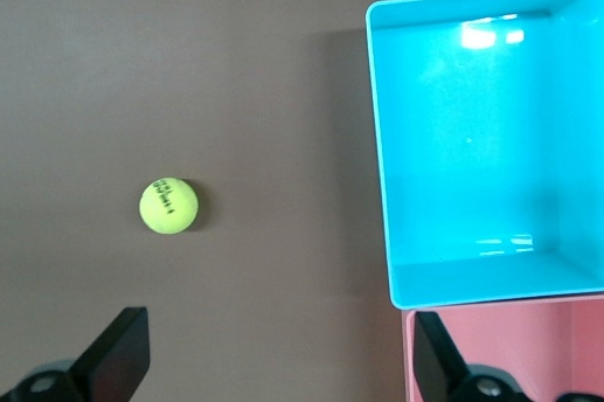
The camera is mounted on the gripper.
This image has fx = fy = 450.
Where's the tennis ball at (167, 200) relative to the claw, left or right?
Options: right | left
left
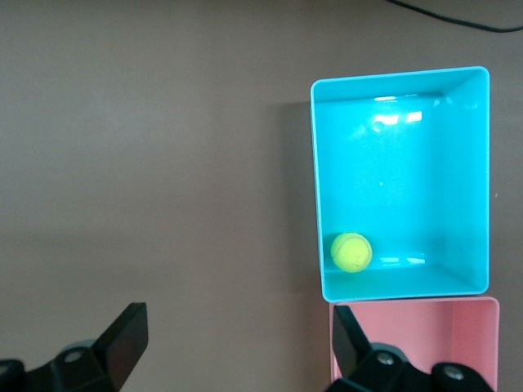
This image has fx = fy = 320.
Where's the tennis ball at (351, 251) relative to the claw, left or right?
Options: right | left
right
